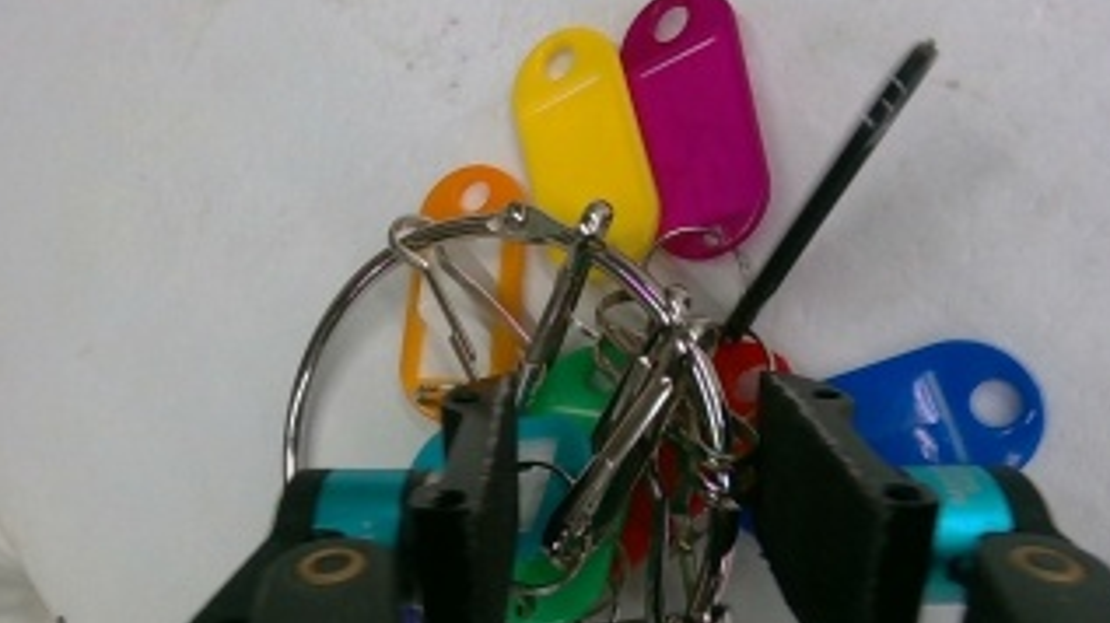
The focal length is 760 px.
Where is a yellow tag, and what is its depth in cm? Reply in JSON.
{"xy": [572, 103], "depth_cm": 13.4}
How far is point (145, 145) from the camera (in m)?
0.174
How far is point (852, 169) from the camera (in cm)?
11.7
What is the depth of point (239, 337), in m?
0.159
